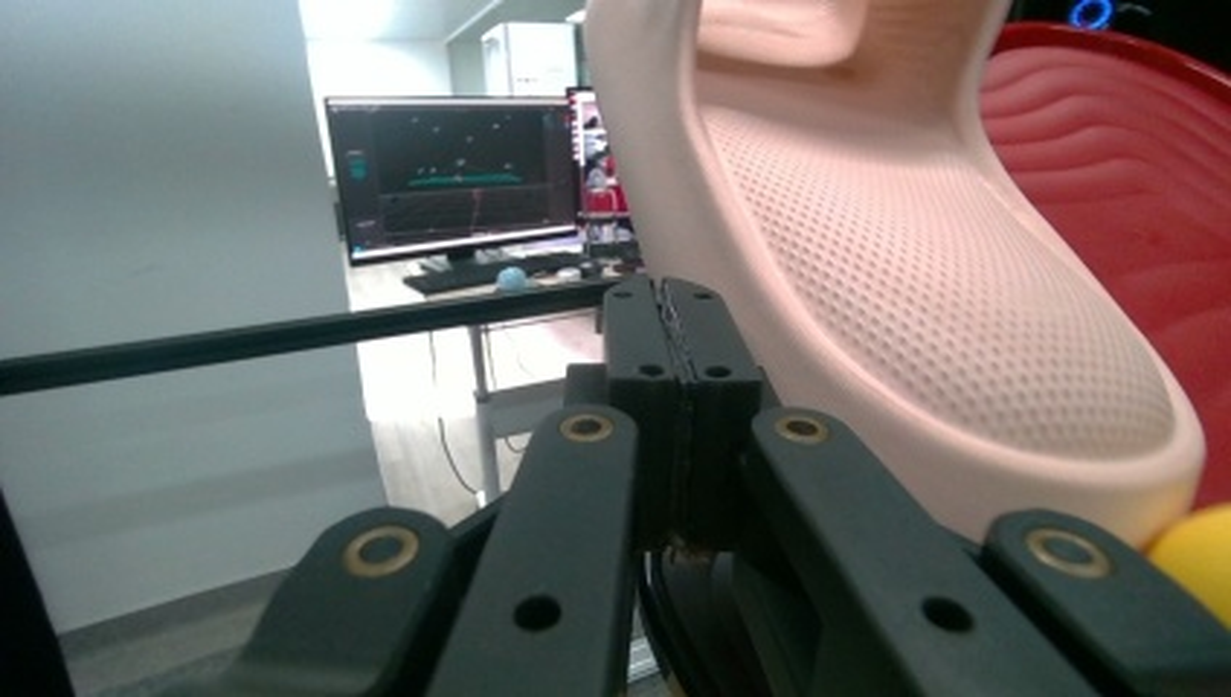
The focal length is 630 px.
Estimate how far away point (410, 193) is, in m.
1.44
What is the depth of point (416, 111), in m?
1.41
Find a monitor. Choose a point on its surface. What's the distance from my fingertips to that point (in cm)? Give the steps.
Where the fingertips would meet: at (672, 384), depth ≈ 11.2 cm
Monitor: at (454, 169), depth ≈ 149.2 cm
Ahead = object depth - fingertip depth = 149.2 - 11.2 = 138.0 cm
Right of the fingertips ≈ -38.7 cm
Down from the fingertips ≈ -42.8 cm
Total distance = sqrt(ahead^2 + right^2 + down^2) = sqrt(138.0^2 + (-38.7)^2 + (-42.8)^2) = 149.6 cm
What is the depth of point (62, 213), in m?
1.16
